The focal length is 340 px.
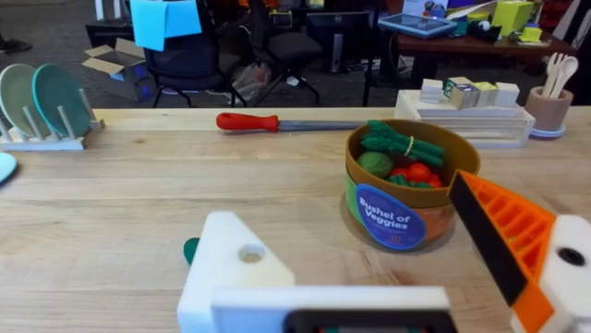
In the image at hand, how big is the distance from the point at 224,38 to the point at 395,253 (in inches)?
107.46

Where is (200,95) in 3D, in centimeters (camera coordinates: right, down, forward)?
(-71.7, -57.6, 261.9)

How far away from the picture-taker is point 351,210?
393 mm

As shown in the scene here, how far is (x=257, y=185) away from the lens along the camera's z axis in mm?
468

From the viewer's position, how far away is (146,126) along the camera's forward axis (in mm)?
605

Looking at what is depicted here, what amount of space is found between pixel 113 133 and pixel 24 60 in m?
3.960

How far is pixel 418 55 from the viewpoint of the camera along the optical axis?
1.434 m

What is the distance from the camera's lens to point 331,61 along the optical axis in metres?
3.205

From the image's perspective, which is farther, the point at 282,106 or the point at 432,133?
the point at 282,106

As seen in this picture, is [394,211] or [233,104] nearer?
[394,211]

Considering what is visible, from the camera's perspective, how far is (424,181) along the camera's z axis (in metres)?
0.377

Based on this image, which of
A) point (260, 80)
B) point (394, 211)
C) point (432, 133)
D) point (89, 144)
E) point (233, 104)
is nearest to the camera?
point (394, 211)

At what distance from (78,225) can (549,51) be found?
5.374 ft

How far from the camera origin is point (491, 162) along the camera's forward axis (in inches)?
20.11

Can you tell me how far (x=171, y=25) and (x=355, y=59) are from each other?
2078mm

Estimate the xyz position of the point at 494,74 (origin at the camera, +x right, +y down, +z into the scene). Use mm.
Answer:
(1722, -813, 2870)

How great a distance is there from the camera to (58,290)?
0.335 m
